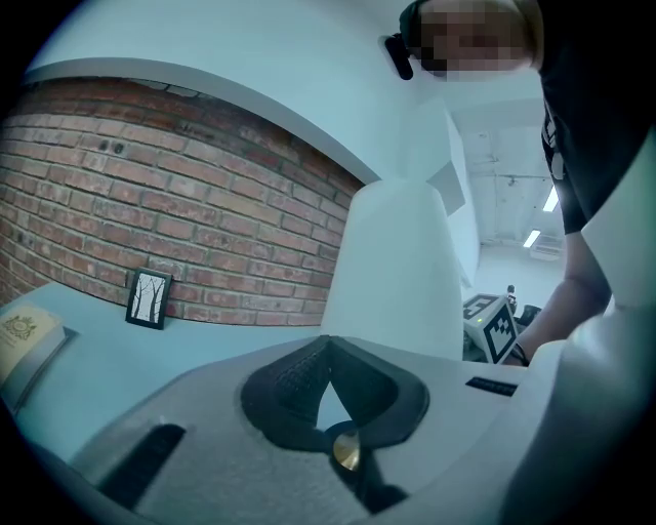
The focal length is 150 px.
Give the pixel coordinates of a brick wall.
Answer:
(155,186)

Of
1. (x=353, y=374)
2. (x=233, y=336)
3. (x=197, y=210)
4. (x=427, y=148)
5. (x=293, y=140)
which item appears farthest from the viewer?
(x=427, y=148)

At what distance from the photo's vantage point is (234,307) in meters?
0.460

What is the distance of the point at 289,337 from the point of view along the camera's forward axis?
1.859ft

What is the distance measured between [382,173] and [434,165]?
28.7 centimetres

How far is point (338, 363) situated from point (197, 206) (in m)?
0.518

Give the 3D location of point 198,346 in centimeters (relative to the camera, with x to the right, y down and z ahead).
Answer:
(-37.4, 24.9, 33.4)

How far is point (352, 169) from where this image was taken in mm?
570

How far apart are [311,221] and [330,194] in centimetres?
15.0

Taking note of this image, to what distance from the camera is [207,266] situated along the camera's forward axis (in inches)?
15.67

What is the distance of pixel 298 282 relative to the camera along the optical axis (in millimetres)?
589

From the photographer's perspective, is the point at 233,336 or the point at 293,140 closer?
the point at 233,336

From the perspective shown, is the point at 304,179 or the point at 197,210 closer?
the point at 197,210

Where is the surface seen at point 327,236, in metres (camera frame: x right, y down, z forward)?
(-0.003, -0.098, 0.636)

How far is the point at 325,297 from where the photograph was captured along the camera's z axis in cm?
67.6

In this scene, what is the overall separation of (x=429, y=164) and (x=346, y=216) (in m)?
0.492

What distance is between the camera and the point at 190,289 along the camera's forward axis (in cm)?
37.3

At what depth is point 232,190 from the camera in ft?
1.333
